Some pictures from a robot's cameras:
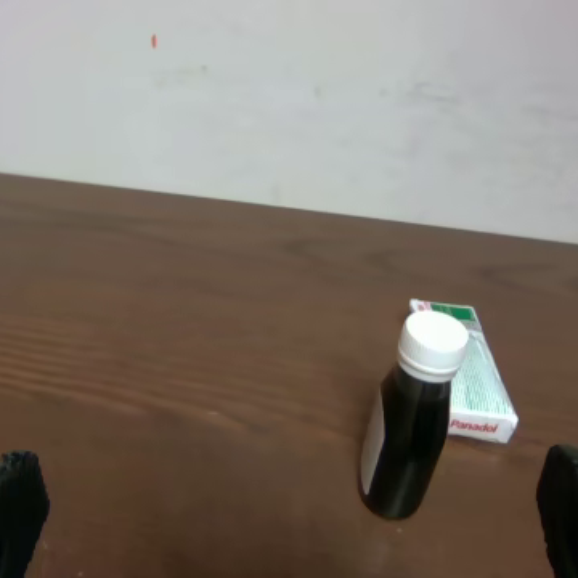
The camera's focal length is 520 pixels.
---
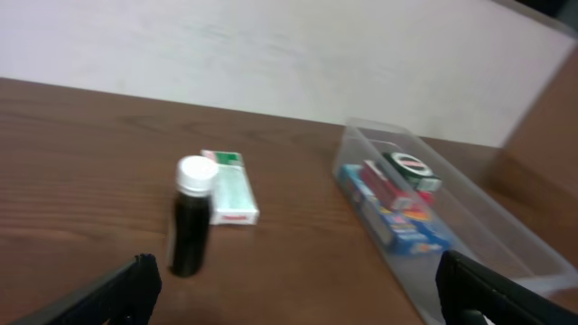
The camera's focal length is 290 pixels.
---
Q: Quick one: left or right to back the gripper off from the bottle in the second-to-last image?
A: Left.
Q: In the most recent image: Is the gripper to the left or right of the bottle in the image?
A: Right.
